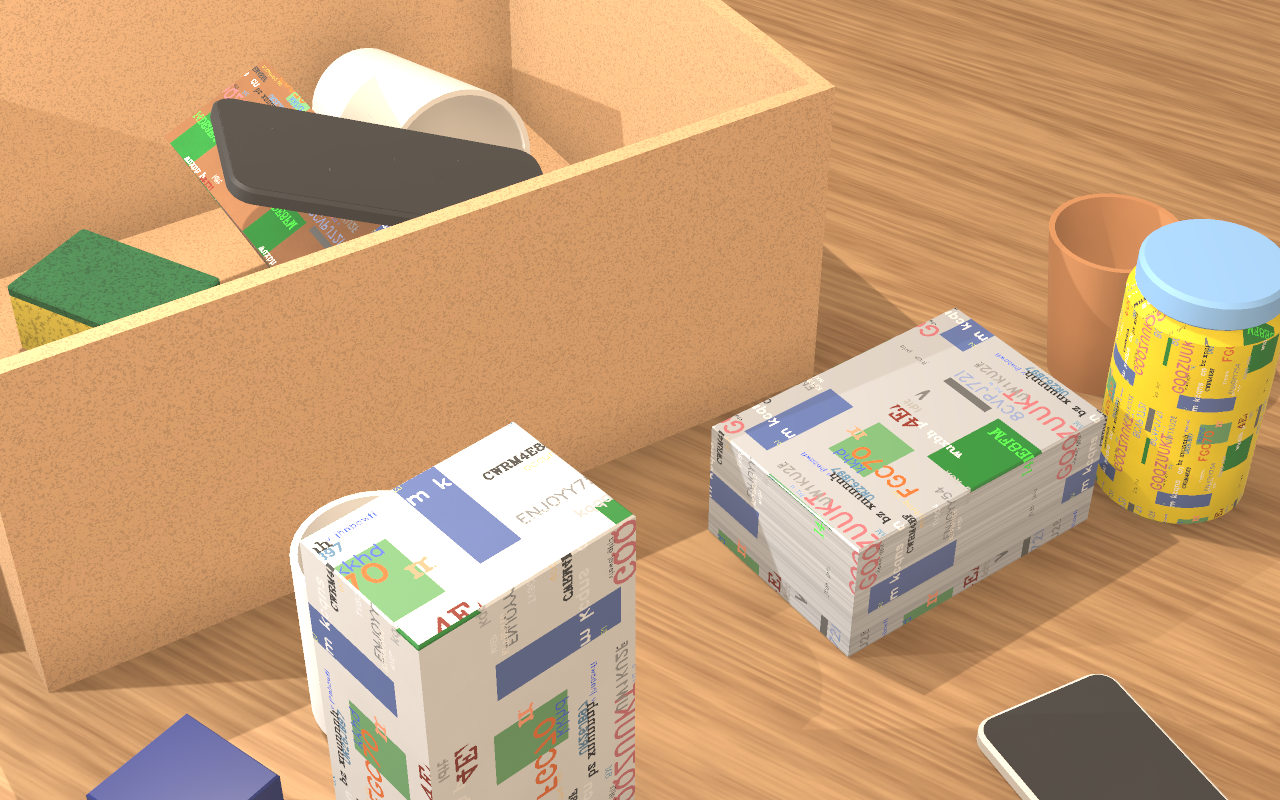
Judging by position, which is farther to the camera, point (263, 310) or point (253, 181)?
point (253, 181)

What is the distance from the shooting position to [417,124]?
1.143m

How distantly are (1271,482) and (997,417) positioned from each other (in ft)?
0.520

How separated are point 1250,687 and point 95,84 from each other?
0.638 meters

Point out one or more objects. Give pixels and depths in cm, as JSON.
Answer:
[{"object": "box", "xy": [902, 477], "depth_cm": 88.4}, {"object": "jar", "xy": [1191, 371], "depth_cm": 89.1}]

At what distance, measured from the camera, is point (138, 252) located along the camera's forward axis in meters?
1.042

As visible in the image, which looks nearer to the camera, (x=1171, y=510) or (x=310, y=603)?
(x=310, y=603)

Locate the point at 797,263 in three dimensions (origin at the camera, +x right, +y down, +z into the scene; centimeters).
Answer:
(7.5, -6.5, 98.1)

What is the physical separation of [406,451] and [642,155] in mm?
167

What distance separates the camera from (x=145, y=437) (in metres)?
0.824

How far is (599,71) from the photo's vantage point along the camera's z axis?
110.5 centimetres

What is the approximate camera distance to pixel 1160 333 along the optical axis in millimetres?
889

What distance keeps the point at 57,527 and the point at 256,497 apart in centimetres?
8.7

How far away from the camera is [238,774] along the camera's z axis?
775 mm

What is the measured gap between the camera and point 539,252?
0.885 metres

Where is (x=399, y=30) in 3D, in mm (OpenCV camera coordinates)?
(-134, -205, 1142)

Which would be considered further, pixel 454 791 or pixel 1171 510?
pixel 1171 510

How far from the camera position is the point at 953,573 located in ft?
2.976
